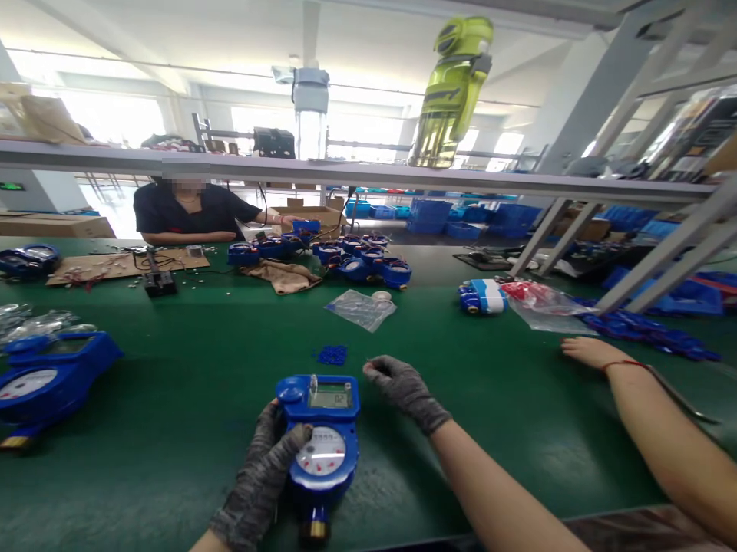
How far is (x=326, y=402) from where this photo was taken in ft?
1.037

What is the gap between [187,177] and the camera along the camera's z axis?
979mm

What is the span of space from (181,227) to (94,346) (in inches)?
39.25

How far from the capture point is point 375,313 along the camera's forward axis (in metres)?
0.667

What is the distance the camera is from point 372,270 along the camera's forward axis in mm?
847

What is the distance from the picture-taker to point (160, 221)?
0.999 metres

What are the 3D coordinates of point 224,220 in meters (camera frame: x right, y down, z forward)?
(-0.777, -0.396, 1.179)

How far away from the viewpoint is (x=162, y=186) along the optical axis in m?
0.949

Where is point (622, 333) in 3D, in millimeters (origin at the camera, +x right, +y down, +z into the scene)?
(728, 219, 808)

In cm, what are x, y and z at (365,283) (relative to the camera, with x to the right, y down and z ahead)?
(-1.4, 3.7, 86.3)

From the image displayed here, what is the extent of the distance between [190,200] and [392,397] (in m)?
1.341

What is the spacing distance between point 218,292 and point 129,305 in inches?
9.82

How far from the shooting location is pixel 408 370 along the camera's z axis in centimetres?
36.8

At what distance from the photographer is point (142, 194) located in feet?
3.079

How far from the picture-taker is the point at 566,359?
0.669m

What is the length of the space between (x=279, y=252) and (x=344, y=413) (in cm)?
85.1
